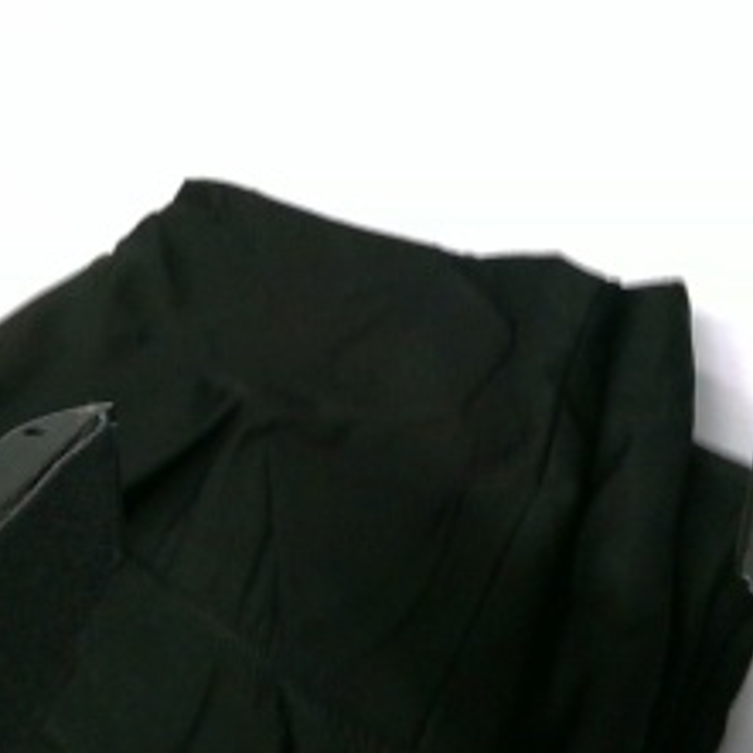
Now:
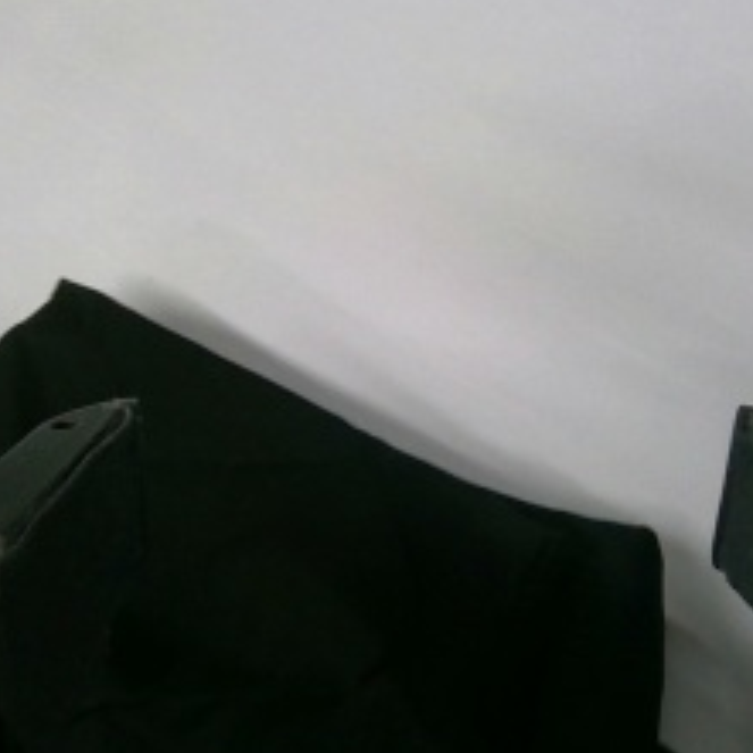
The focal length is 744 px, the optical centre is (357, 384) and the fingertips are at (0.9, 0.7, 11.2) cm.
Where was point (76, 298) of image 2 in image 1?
[204, 190]
